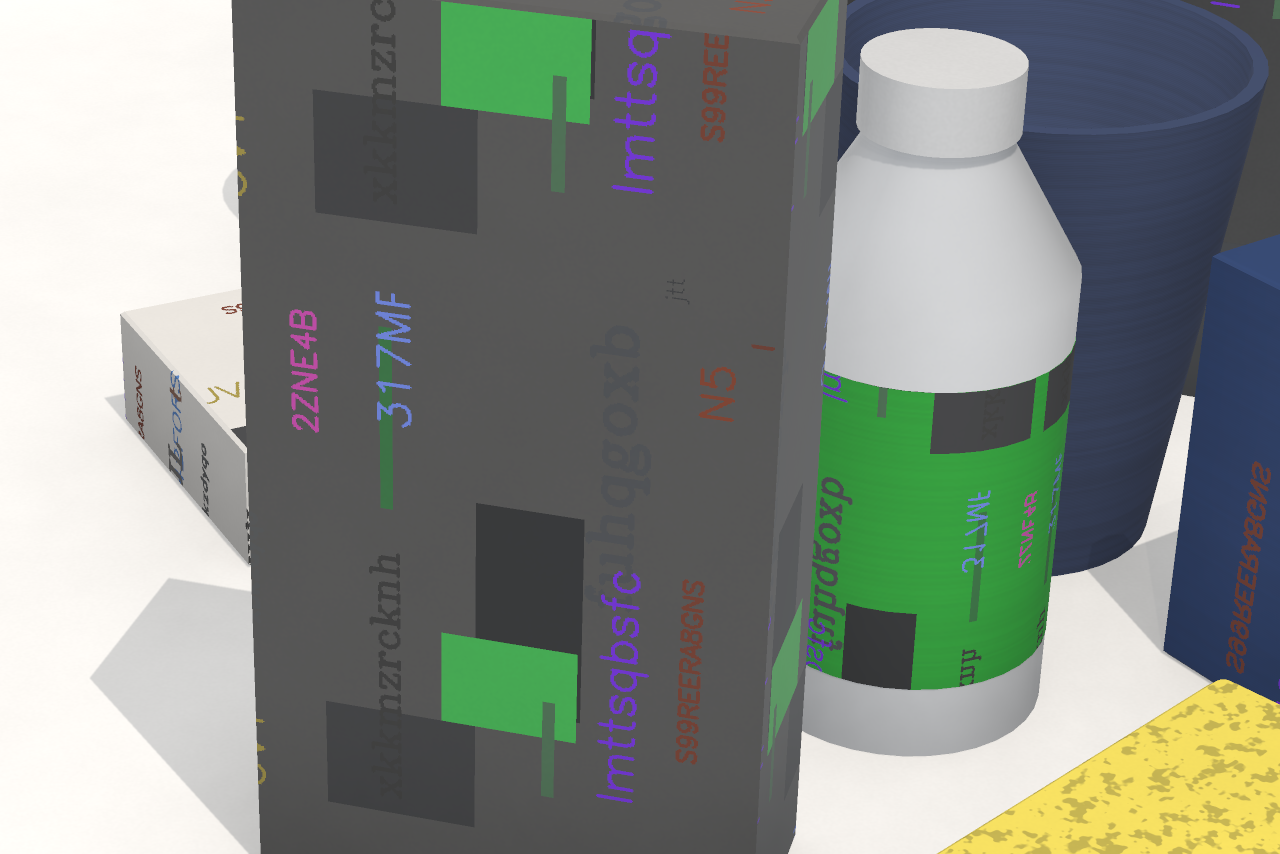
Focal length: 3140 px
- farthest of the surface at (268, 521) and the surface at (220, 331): surface at (220, 331)
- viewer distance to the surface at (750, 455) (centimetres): 49.5
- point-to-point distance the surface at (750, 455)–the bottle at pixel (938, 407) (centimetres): 7.5
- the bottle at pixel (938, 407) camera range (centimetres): 56.1
